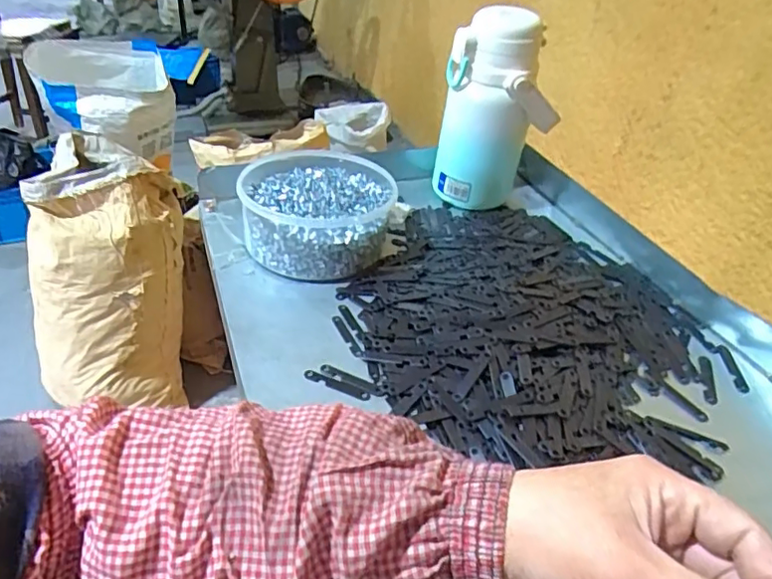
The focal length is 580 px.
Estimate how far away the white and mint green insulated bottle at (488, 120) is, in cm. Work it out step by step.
Endpoints: (514, 6), (487, 209)
Actual size ~ 21.9 cm
Apparent size = sqrt((514 - 487)**2 + (209 - 6)**2) = 205 px
Depth = focal length * actual size / apparent size = 580 * 21.9 / 205 = 62.0 cm
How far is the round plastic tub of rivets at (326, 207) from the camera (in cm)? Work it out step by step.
Endpoints: (235, 192), (398, 192)
Actual size ~ 16.3 cm
Apparent size = 398 - 235 = 163 px
Depth = focal length * actual size / apparent size = 580 * 16.3 / 163 = 58.0 cm
